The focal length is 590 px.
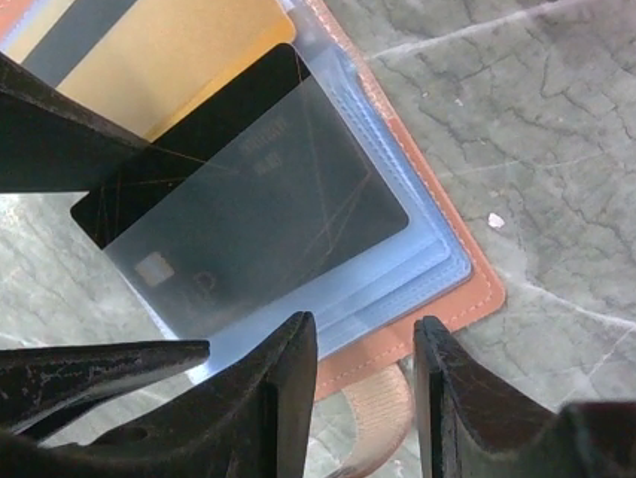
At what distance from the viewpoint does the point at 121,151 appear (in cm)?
16.0

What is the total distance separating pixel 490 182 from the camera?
151 mm

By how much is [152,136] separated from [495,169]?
0.100 m

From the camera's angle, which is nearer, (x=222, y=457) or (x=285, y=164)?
(x=222, y=457)

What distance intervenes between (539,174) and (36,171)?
5.10 inches

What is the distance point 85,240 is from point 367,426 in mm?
117

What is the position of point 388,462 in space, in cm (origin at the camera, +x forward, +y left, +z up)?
(18.6, -2.3, -7.2)

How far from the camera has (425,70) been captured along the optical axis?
0.495 feet

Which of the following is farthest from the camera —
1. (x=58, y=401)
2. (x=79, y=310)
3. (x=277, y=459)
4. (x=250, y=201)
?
(x=79, y=310)

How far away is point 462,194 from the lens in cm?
15.5

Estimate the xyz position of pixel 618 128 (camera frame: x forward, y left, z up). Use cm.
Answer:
(13.5, -7.3, 2.7)

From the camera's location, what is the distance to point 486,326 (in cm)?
16.1

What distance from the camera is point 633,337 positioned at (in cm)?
14.5

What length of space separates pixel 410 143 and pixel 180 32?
71 millimetres

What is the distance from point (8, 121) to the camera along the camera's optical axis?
0.138 meters

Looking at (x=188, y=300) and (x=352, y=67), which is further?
(x=188, y=300)

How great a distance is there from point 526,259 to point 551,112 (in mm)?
39

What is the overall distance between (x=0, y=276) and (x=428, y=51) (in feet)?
0.603

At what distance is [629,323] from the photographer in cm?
14.4

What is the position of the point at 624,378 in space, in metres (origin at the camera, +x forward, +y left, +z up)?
(0.148, -0.083, -0.038)

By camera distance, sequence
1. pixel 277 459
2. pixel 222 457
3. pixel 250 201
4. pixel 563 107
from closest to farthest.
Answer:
pixel 222 457, pixel 277 459, pixel 563 107, pixel 250 201

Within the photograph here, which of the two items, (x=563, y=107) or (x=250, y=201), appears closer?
(x=563, y=107)

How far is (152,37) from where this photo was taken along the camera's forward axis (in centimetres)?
17.3
